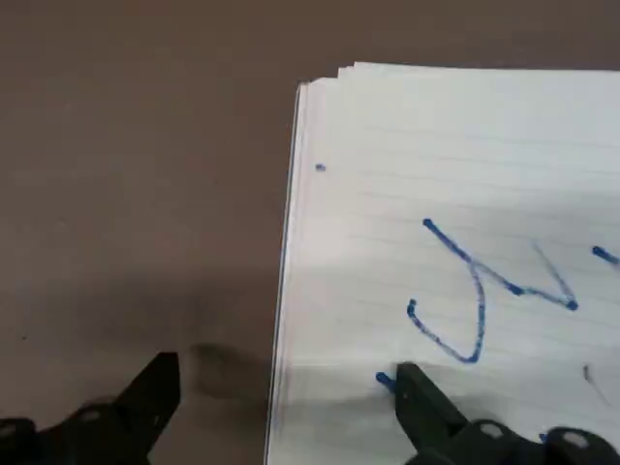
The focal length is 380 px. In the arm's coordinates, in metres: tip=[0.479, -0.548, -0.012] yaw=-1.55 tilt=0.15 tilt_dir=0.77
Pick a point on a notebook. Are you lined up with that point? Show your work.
Notebook: at (452, 227)
Where the gripper would land: (291, 359)
Error right in the image ~ 0.062 m
Error up in the image ~ 0.055 m
Image right, in the arm's axes = (cos(yaw), sin(yaw)) = (cos(-1.55), sin(-1.55)) = (0.021, -1.000)
Image up, in the arm's axes = (-sin(yaw), cos(yaw)) = (1.000, 0.021)
Move = error right * image right + error up * image up = 0.062 * (0.021, -1.000) + 0.055 * (1.000, 0.021) = (0.056, -0.061) m
Goal = tip + move = (0.479, -0.548) + (0.056, -0.061) = (0.535, -0.609) m
Length of the move = sqrt(0.056**2 + (-0.061)**2) = 0.083 m
Lined up (within 0.02 m)? 0.083 >= 0.02, so no
